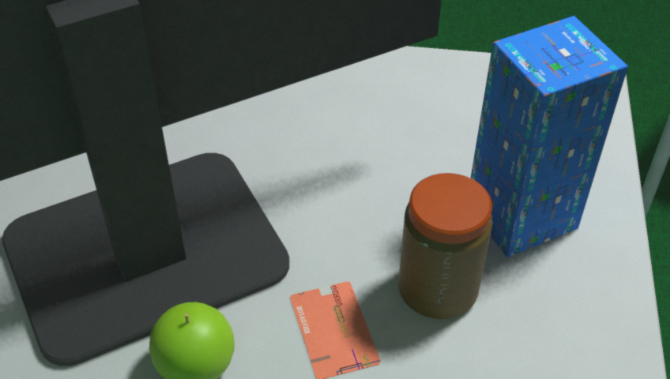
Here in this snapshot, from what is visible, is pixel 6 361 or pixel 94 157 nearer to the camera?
pixel 94 157

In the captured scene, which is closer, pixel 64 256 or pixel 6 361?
pixel 6 361

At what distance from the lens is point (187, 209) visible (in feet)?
2.777

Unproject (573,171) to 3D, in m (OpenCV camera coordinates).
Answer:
(0.197, -0.015, 0.773)

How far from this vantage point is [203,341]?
698 mm

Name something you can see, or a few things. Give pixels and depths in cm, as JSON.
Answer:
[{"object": "jar", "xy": [444, 245], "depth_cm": 70.7}, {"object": "card", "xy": [334, 330], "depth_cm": 77.1}]

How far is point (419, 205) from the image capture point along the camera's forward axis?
0.712 m

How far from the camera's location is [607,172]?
0.894 m

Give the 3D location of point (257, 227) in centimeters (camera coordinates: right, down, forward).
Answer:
(-6.9, 3.4, 83.3)

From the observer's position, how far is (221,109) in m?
0.951

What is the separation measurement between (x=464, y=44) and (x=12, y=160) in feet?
5.974

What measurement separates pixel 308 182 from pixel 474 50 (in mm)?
1565

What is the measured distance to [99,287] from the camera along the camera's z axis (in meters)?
0.788

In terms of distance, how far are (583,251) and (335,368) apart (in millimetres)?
251

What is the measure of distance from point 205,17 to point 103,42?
0.088 meters

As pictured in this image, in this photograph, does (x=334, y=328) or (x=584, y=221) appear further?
(x=584, y=221)

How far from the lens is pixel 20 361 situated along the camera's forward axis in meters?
0.750

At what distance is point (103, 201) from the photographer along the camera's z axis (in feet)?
2.346
